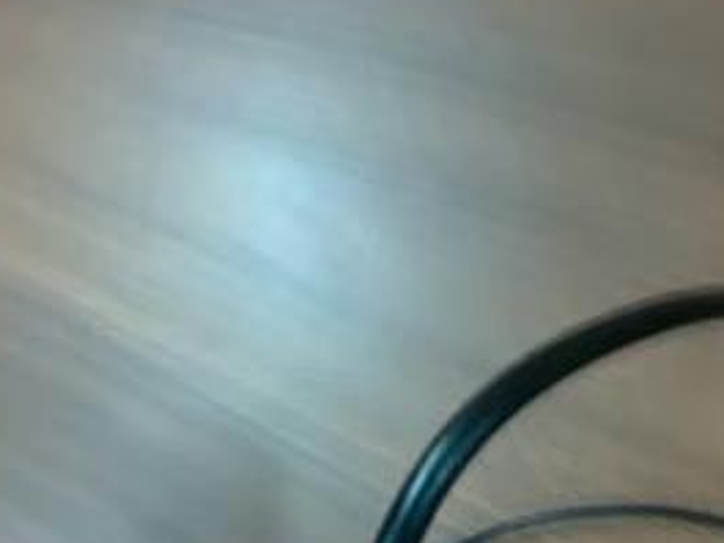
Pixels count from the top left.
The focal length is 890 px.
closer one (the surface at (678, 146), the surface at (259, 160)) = The surface at (678, 146).
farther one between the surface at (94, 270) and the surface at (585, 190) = The surface at (94, 270).
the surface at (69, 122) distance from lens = 416mm.
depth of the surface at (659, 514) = 276mm.
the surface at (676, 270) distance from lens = 297mm.
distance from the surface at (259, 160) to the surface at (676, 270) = 170mm.
